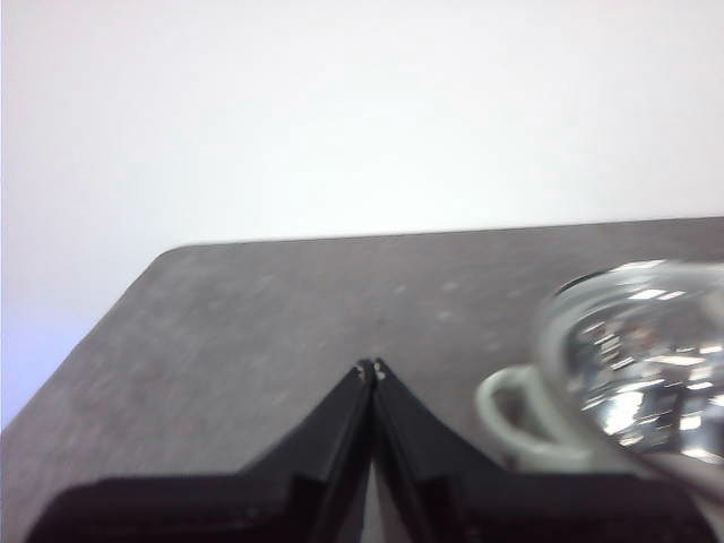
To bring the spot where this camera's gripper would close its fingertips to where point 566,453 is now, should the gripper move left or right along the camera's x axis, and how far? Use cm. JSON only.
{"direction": "right", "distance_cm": 9.4}

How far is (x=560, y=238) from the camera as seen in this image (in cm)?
78.8

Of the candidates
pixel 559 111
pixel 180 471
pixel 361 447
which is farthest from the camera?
pixel 559 111

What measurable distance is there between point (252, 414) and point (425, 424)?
401 mm

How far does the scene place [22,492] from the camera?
0.39 m

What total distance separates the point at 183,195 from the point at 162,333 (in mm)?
285

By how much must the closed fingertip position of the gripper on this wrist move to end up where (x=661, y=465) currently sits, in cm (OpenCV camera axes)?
(12.4, 5.5, 8.7)

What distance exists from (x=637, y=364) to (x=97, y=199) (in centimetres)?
76.4

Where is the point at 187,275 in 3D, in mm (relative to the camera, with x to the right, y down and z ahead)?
(-261, 4, 734)

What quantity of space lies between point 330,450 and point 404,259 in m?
0.66

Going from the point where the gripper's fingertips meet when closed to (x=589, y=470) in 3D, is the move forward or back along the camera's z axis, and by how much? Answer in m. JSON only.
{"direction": "forward", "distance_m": 0.112}

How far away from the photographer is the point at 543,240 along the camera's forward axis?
78.6cm

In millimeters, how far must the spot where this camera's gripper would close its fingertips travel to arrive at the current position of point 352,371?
13

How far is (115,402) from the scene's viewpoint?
0.49 m

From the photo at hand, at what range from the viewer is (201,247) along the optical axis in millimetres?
828

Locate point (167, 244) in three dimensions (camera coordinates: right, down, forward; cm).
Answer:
(-32.8, -4.5, 83.5)

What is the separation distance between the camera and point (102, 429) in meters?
0.46

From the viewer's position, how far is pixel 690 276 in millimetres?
373

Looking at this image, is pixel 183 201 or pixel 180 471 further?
pixel 183 201

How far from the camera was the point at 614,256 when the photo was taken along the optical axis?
0.72 meters

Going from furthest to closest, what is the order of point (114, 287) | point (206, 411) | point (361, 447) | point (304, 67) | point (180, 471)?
point (114, 287), point (304, 67), point (206, 411), point (180, 471), point (361, 447)

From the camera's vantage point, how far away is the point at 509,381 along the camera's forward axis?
0.31 m

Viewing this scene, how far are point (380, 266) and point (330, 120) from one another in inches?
9.13

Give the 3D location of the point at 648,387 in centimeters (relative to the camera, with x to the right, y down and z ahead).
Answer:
(19.7, 8.2, 36.6)

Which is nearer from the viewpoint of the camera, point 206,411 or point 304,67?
point 206,411

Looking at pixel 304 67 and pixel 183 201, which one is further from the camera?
pixel 183 201

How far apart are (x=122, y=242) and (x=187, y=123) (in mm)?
226
